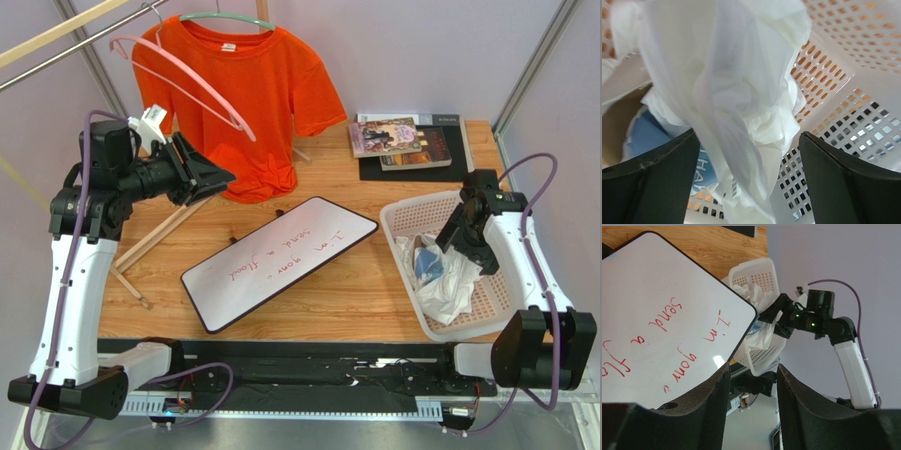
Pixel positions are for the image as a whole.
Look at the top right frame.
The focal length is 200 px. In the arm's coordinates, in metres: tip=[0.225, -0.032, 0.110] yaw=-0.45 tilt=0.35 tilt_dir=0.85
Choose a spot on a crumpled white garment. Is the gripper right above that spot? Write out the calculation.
Crumpled white garment: at (740, 93)
Where the gripper would land: (749, 134)
Gap right in the picture ≈ -0.006 m
Gap up in the picture ≈ 0.037 m
Picture right, in the arm's axes = (cos(yaw), sin(yaw)) = (cos(-0.45), sin(-0.45)) = (0.900, -0.435)
Picture up, in the arm's axes = (-sin(yaw), cos(yaw)) = (0.435, 0.900)
Move = gap right * picture right + gap up * picture up = -0.006 * (0.900, -0.435) + 0.037 * (0.435, 0.900) = (0.011, 0.036) m
Goal = tip + move = (0.225, -0.032) + (0.011, 0.036) = (0.236, 0.004) m
Distance to move = sqrt(0.011^2 + 0.036^2) = 0.038 m
Lined up (within 0.02 m)? 0.038 >= 0.02, so no
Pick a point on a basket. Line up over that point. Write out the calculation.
Basket: at (881, 93)
Where the gripper would land: (749, 134)
Gap right in the picture ≈ 0.148 m
Gap up in the picture ≈ -0.004 m
Picture right, in the arm's axes = (cos(yaw), sin(yaw)) = (cos(-0.45), sin(-0.45)) = (0.900, -0.435)
Picture up, in the arm's axes = (-sin(yaw), cos(yaw)) = (0.435, 0.900)
Move = gap right * picture right + gap up * picture up = 0.148 * (0.900, -0.435) + (-0.004) * (0.435, 0.900) = (0.131, -0.068) m
Goal = tip + move = (0.225, -0.032) + (0.131, -0.068) = (0.356, -0.100) m
Distance to move = sqrt(0.131^2 + (-0.068)^2) = 0.148 m
Lined up to begin with (within 0.02 m)? 0.148 >= 0.02, so no
